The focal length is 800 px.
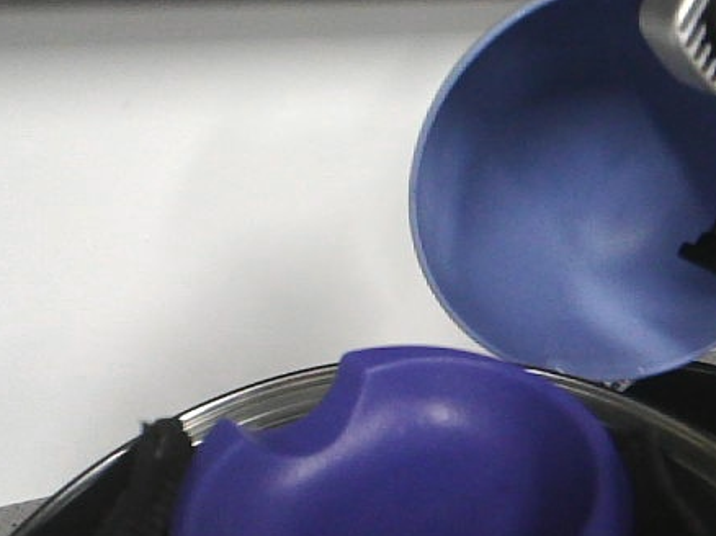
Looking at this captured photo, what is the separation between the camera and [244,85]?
439 millimetres

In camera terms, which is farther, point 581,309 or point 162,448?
point 581,309

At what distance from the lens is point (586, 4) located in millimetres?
231

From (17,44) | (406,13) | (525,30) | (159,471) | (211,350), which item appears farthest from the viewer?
(211,350)

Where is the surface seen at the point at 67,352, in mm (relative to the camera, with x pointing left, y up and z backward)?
(161, -47, -462)

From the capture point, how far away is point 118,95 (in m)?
0.420

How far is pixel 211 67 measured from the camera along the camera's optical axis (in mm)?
430

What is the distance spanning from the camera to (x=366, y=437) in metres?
0.111

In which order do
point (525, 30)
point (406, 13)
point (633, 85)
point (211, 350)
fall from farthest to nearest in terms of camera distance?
point (211, 350) > point (406, 13) > point (633, 85) > point (525, 30)

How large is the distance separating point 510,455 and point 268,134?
36.6cm

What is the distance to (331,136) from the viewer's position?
465 millimetres

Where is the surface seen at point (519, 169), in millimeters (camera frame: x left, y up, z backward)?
(-56, 34, -277)

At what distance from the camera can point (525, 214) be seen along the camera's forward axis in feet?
0.926

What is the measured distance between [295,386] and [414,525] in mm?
76

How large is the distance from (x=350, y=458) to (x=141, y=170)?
356 millimetres

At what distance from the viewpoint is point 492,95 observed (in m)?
0.257

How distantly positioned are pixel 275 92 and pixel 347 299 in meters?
0.138

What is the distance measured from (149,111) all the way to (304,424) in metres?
0.346

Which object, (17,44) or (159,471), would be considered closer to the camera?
(159,471)

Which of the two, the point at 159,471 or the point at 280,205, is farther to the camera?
the point at 280,205

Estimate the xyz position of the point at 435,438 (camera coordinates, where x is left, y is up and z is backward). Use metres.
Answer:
(-0.011, -0.024, -0.111)

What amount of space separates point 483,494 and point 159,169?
36.7 centimetres

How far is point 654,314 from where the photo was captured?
0.871 ft
